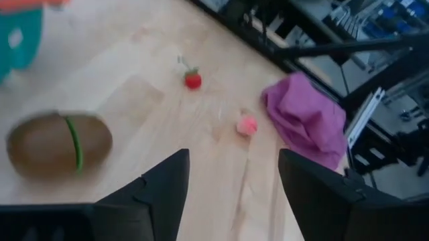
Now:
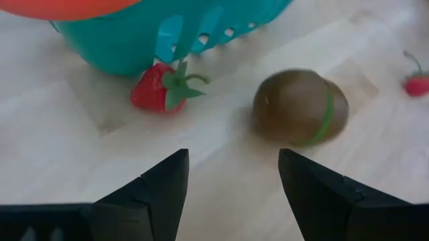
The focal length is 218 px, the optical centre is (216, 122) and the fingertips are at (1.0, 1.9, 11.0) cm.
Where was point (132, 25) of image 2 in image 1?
out of view
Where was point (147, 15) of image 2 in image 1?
out of view
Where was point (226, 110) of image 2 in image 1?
out of view
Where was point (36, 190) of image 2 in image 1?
out of view
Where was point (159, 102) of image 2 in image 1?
out of view
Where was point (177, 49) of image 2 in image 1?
out of view
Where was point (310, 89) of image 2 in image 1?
[51, 131]
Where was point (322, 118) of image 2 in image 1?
[75, 151]
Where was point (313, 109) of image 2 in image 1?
[61, 148]
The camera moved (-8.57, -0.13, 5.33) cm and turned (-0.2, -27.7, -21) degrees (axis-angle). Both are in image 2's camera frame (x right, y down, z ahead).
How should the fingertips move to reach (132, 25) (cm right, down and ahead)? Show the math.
Same point in image 1: out of view, so can't triangulate
Depth by eye: about 10.4 cm
Right of the camera = (x - centre x) * depth / focal length = (132 - 216) * 10.4 / 218 = -4.0 cm
Down from the camera = (y - centre y) * depth / focal length = (25 - 122) * 10.4 / 218 = -4.6 cm
Offset = (right, down, depth) - fingertips = (-4.0, -4.6, 10.4) - (1.0, 1.9, 11.0) = (-5.0, -6.5, -0.6) cm
Is that point where the fingertips would close? no
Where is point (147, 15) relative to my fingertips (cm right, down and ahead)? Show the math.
Same point in image 1: out of view, so can't triangulate
Depth by eye: about 10.2 cm
Right of the camera = (x - centre x) * depth / focal length = (147 - 216) * 10.2 / 218 = -3.2 cm
Down from the camera = (y - centre y) * depth / focal length = (15 - 122) * 10.2 / 218 = -5.0 cm
Offset = (right, down, depth) - fingertips = (-3.2, -5.0, 10.2) - (1.0, 1.9, 11.0) = (-4.2, -6.9, -0.8) cm
Is that point where the fingertips would close? no
